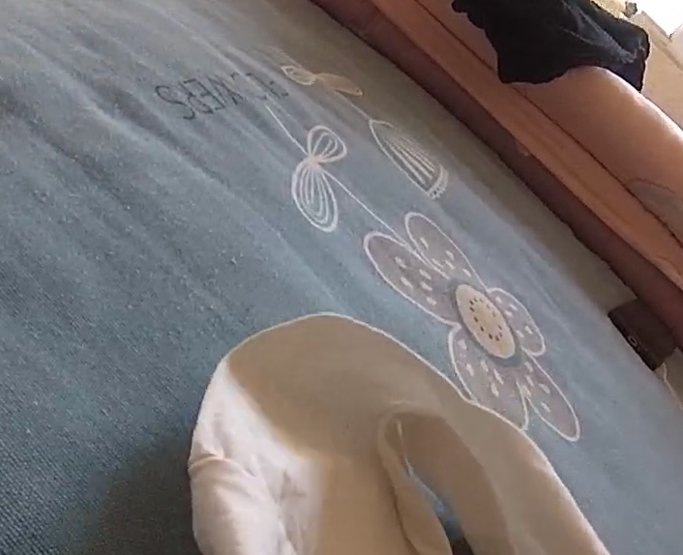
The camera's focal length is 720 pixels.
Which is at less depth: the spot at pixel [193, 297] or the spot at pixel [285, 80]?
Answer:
the spot at pixel [193, 297]
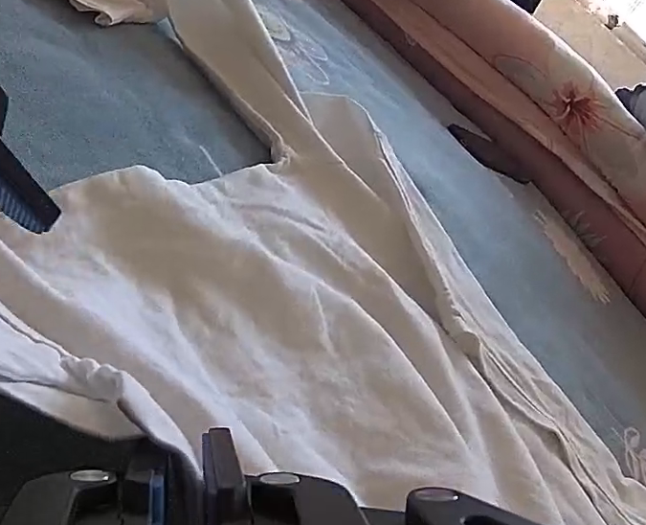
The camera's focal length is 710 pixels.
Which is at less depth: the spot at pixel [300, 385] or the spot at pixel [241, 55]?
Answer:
the spot at pixel [300, 385]
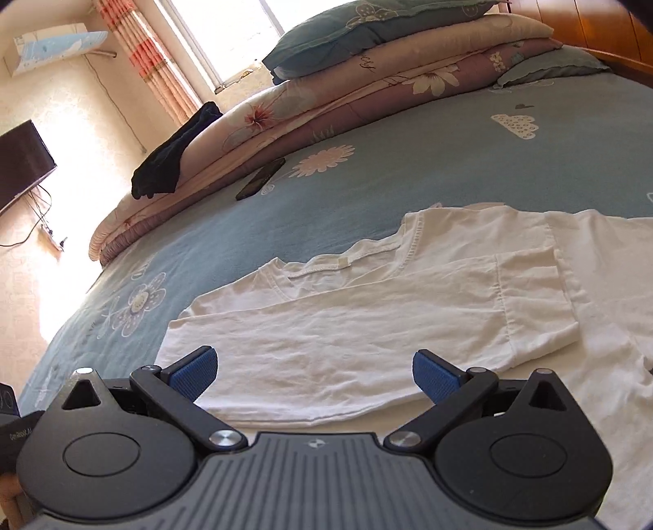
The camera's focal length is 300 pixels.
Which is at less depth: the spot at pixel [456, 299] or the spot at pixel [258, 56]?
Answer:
the spot at pixel [456, 299]
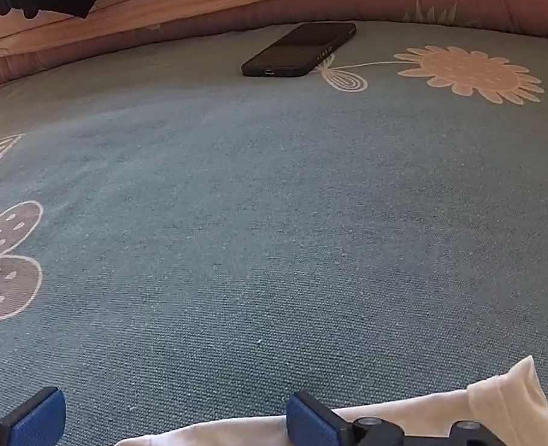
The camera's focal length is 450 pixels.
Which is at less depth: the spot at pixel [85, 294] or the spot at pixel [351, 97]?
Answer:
the spot at pixel [85, 294]
